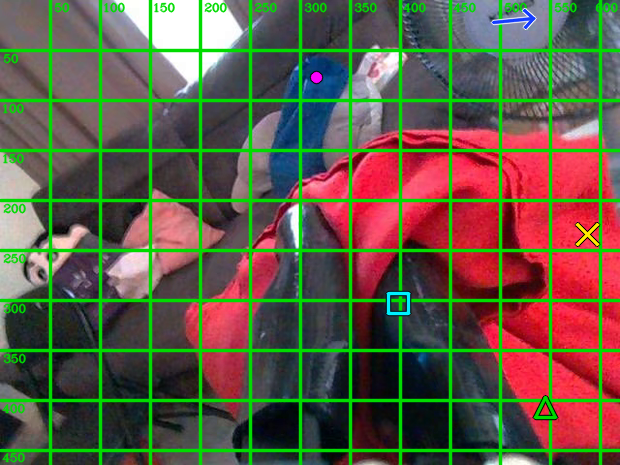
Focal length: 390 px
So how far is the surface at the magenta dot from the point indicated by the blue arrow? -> 63.1 centimetres.
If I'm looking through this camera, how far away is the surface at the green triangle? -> 8.5 centimetres.
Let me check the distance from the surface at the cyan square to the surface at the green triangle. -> 5.3 centimetres.
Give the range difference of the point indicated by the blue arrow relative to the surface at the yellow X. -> 29.4 centimetres.
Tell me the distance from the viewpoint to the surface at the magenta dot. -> 96.4 centimetres.
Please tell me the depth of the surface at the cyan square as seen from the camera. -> 6.1 centimetres.
